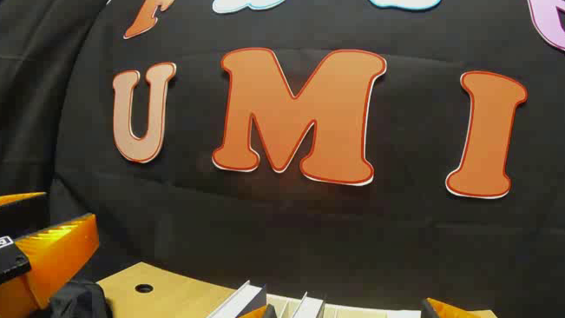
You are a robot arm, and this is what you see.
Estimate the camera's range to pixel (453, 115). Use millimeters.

Approx. 473 mm

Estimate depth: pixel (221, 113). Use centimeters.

Approx. 63.6 cm

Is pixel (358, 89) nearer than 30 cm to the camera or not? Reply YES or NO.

NO

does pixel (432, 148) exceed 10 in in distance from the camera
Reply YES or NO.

YES

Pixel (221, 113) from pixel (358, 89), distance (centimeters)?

Approx. 31.3 cm

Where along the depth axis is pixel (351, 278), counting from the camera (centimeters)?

Approx. 59.3 cm

